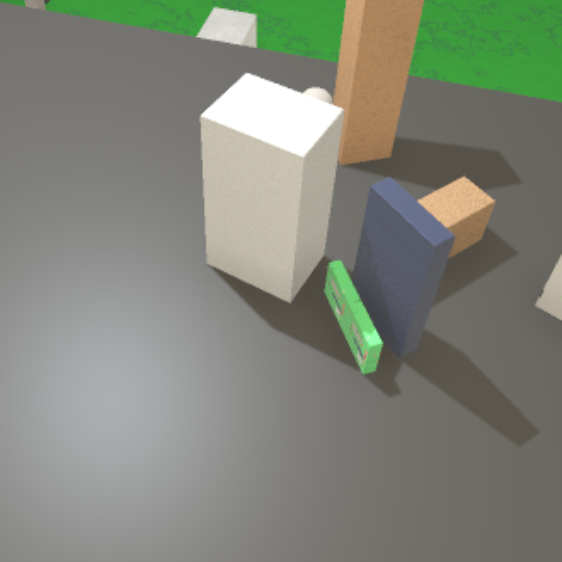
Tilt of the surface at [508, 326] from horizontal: 0 degrees
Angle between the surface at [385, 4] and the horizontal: 90 degrees
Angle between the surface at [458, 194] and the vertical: 90 degrees
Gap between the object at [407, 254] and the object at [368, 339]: 0.6 centimeters
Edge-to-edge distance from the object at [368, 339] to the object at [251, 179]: 2.1 centimeters
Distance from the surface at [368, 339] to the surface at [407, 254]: 8.3 centimeters
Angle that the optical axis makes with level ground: 51 degrees
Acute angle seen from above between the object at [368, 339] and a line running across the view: 72 degrees
